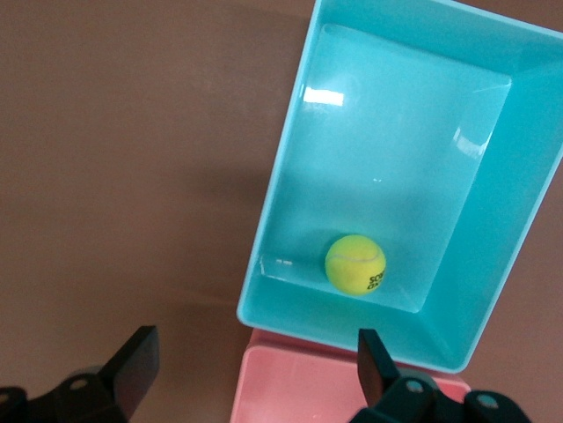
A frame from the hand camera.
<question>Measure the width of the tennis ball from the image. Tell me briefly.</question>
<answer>Something like 6.7 cm.</answer>
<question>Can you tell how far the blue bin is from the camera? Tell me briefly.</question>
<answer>It's 39.0 cm away.</answer>
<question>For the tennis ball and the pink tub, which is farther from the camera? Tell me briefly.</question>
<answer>The more distant is the pink tub.</answer>
